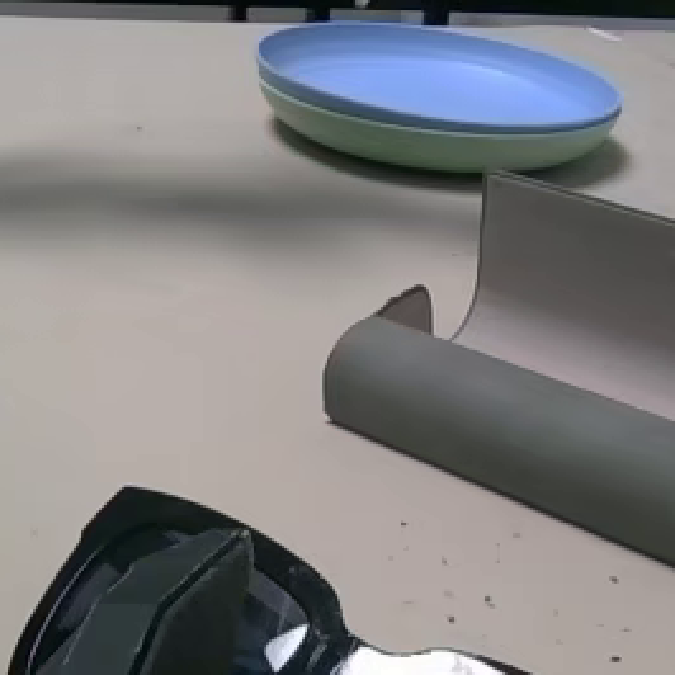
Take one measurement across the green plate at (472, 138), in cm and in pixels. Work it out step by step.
Actual span ≈ 15.0 cm
Edge pixels: (279, 119), (590, 151)
Apparent span = √((590 − 279)² + (151 − 119)²) = 313 px
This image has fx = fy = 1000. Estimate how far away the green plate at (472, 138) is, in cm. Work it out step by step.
Depth = focal length × actual span ÷ apparent span = 1000 × 15.0 ÷ 313 = 47.9 cm
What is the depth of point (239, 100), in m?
0.544
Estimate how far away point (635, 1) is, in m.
1.371
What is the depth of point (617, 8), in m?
1.367
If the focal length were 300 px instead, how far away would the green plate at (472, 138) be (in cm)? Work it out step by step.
Depth = focal length × actual span ÷ apparent span = 300 × 15.0 ÷ 313 = 14.4 cm
